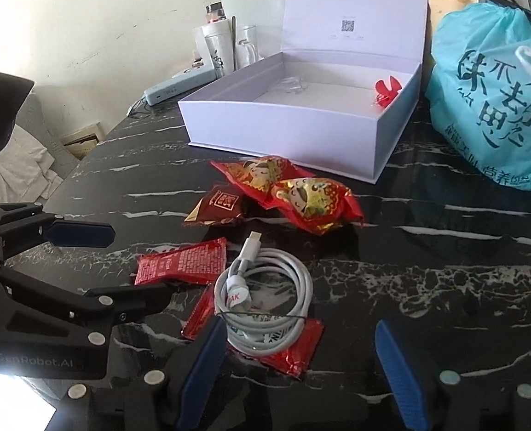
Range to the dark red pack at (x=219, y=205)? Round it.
21 cm.
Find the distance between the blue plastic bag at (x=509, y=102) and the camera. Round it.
14 cm.
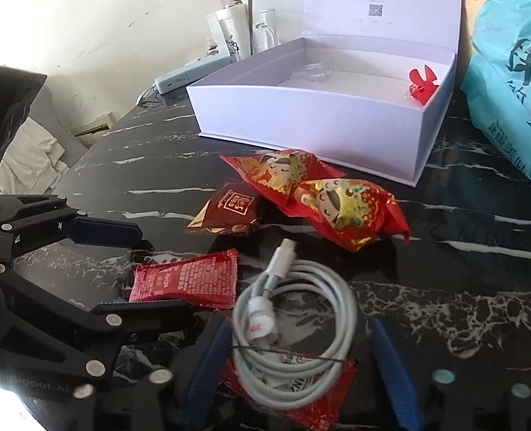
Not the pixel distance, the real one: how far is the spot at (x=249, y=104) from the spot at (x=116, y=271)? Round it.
17 cm.
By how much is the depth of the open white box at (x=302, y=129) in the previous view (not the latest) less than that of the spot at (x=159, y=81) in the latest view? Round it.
25 cm.
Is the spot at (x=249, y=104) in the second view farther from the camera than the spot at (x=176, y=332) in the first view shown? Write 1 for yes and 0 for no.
1
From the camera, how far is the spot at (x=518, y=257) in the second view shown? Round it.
12 cm.
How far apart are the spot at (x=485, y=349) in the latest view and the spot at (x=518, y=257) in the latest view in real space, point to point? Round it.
7 cm.
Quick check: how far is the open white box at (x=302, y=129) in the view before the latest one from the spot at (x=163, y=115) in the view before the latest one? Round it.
33 cm.
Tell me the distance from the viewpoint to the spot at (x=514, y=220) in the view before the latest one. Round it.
16 cm.
